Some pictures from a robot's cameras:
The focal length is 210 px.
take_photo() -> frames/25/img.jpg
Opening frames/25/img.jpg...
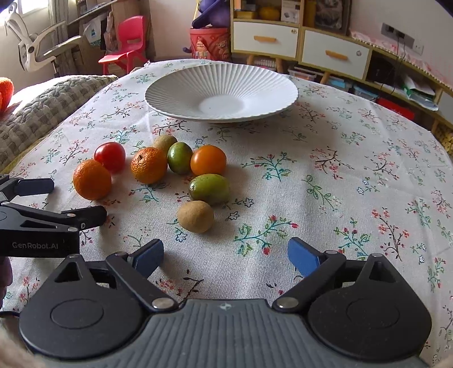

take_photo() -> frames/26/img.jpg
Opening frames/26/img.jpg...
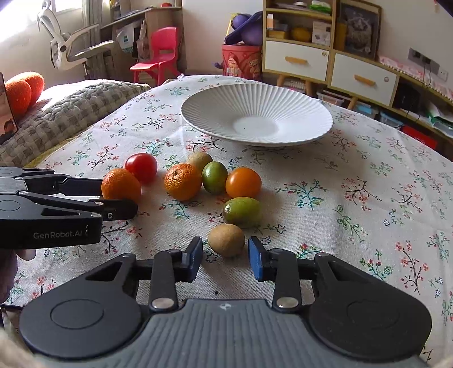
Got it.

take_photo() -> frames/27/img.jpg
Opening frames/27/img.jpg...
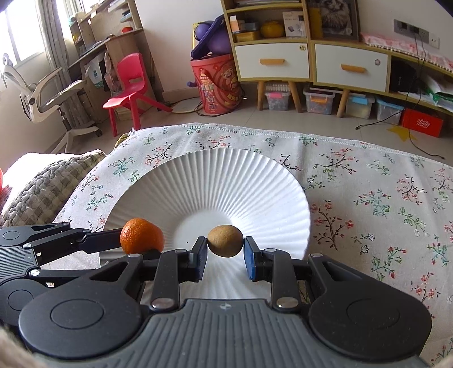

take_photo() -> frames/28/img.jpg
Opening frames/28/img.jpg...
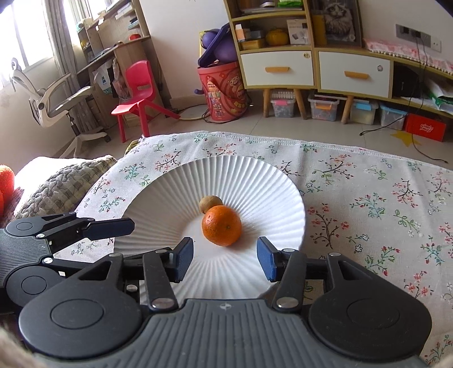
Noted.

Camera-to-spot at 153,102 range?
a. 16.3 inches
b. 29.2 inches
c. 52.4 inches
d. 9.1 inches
c
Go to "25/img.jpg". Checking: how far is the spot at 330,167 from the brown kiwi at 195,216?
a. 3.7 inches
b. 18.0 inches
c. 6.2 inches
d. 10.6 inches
c
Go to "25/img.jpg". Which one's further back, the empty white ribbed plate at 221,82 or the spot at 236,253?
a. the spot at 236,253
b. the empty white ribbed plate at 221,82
b
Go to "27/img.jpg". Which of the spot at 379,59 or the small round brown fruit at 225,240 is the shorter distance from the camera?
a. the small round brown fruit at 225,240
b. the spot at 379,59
a
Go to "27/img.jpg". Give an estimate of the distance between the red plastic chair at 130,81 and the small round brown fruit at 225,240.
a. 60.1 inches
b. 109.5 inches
a
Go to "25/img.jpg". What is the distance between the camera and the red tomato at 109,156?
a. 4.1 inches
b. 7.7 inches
b
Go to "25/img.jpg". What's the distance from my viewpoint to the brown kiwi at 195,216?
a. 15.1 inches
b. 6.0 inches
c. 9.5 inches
b
